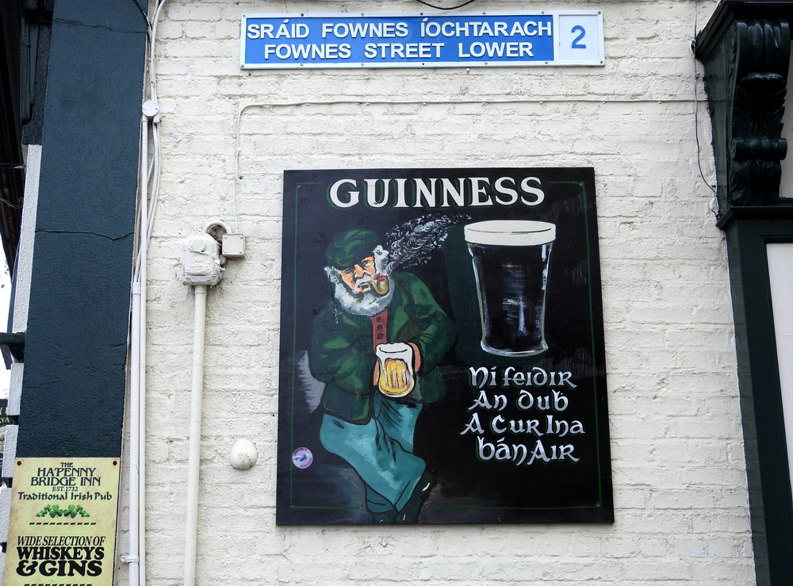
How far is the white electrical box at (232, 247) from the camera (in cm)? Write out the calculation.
Endpoints: (233, 233), (233, 257)
Real size ≈ 11.6 cm
Size in pixels = 257 - 233 = 24 px
Focal length ≈ 700 px
Depth = focal length × real size / size in pixels = 700 × 11.6 / 24 = 338.3 cm
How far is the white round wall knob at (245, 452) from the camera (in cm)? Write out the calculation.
Endpoints: (243, 438), (243, 469)
Real size ≈ 14.0 cm
Size in pixels = 469 - 438 = 31 px
Depth = focal length × real size / size in pixels = 700 × 14.0 / 31 = 316.1 cm
